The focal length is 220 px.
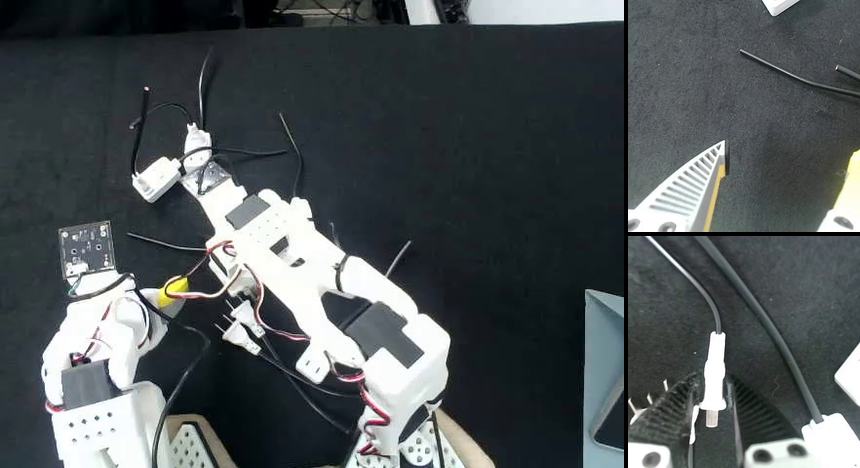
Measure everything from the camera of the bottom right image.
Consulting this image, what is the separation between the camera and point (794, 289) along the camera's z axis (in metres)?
0.11

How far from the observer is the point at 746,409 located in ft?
0.33

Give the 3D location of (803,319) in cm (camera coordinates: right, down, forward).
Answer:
(3.1, -1.7, 11.9)

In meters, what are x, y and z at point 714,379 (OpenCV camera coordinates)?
(-0.016, 0.015, 0.117)

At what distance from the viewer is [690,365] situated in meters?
0.13

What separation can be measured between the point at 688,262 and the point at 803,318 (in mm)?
65

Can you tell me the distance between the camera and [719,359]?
0.385 feet

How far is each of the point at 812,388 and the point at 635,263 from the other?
4.72 inches

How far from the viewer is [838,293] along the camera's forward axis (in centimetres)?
11.4

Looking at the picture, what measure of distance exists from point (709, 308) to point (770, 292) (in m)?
0.03

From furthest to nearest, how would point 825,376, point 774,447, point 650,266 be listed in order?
point 825,376
point 650,266
point 774,447

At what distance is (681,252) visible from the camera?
10.3cm

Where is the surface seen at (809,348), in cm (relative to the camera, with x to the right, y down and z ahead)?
(3.6, -0.2, 12.6)

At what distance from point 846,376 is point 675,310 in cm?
9.7

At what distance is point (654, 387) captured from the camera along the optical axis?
134mm

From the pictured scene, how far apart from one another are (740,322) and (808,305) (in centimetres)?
3.6

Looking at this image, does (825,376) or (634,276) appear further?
(825,376)

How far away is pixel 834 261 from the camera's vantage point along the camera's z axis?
10.8 centimetres

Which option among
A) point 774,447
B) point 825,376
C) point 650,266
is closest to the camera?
point 774,447

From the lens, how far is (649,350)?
0.12m

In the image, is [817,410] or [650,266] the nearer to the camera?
[650,266]

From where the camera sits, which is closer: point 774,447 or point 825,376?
point 774,447

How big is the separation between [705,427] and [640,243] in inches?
4.54
